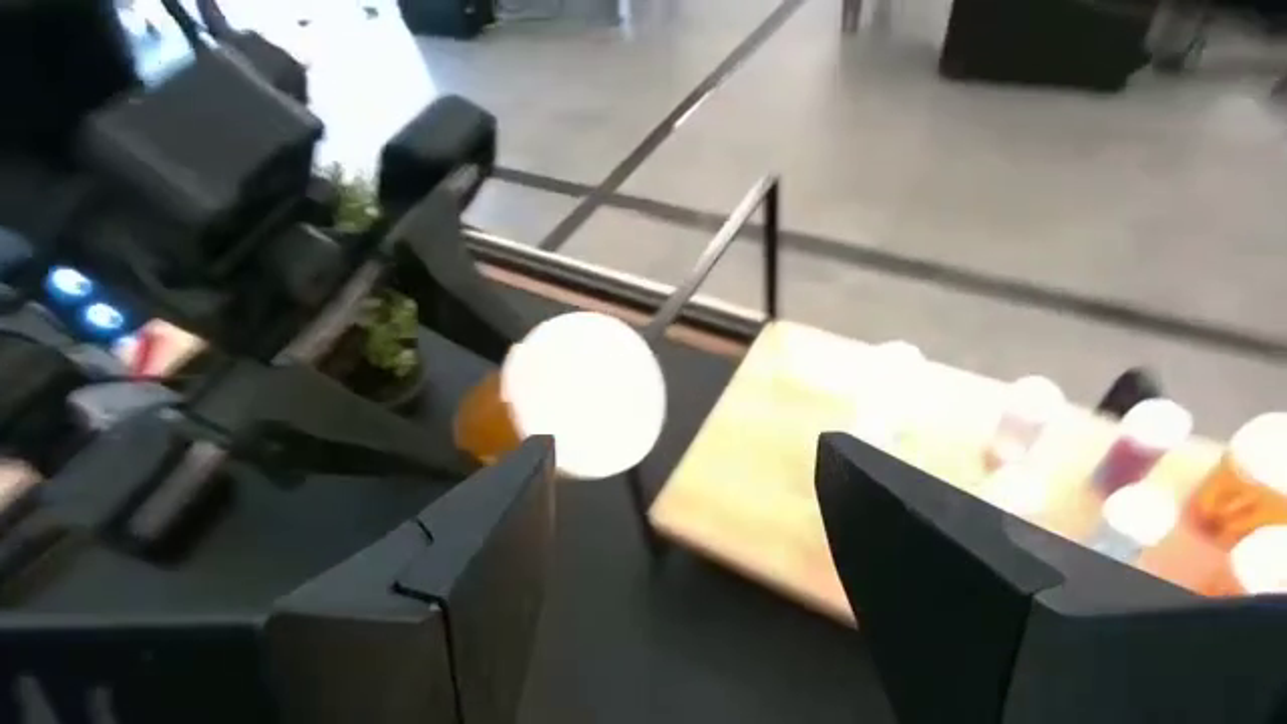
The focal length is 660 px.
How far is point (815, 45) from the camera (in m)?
2.762
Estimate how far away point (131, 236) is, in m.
0.196
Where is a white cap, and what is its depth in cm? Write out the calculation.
Position in the image: (584, 383)
Edge pixels: (528, 334), (646, 452)
Apparent size = √((646 - 528)² + (452 - 334)²) = 167 px
True size ≈ 4.4 cm
Depth = focal length × true size / apparent size = 660 × 4.4 / 167 = 17.4 cm
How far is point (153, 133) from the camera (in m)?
0.160
